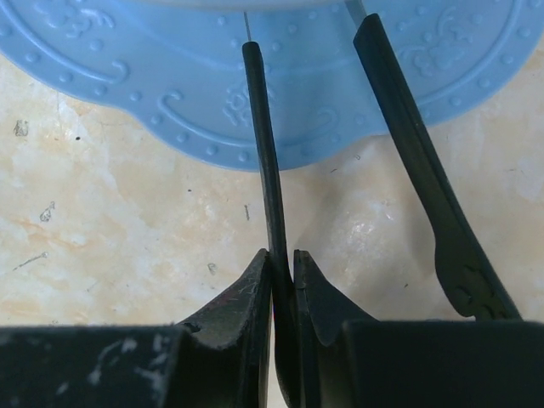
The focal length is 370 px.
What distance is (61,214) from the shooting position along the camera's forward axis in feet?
0.569

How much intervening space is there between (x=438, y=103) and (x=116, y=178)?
0.141m

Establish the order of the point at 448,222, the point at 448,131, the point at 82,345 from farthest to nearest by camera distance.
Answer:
the point at 448,131 → the point at 448,222 → the point at 82,345

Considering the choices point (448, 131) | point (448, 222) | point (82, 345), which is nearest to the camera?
point (82, 345)

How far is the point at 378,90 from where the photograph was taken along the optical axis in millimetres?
133

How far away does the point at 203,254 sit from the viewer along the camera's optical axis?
0.571 ft

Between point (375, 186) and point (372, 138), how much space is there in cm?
2.2

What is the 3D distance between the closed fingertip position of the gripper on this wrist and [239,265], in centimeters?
3.4

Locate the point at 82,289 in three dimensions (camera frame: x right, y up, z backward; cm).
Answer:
(-8.9, -4.1, -17.9)

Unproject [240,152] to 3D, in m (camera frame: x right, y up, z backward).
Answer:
(-0.012, 0.021, -0.151)

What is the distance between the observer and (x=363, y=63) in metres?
0.135

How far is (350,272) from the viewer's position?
0.173 meters

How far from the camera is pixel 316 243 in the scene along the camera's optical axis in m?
0.171

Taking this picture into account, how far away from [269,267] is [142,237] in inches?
2.99

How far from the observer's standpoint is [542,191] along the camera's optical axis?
163 millimetres

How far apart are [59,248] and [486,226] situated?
200mm

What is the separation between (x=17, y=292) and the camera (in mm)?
181

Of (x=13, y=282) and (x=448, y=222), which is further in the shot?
(x=13, y=282)

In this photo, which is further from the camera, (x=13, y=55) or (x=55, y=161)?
(x=55, y=161)

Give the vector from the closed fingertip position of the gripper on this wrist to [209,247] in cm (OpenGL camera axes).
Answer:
(-3.5, 0.1, -2.5)

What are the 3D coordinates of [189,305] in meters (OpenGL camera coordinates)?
(-0.039, -0.049, -0.179)

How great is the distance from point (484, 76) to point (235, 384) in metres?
0.143

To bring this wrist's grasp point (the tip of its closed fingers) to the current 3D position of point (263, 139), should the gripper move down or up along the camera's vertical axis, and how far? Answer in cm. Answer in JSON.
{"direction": "up", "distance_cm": 4.4}

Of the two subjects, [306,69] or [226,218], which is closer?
[306,69]

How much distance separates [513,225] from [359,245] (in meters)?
0.074

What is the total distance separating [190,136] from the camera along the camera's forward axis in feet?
0.496

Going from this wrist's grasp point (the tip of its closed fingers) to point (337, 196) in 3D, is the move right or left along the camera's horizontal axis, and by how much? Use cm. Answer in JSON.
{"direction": "right", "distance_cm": 2.4}
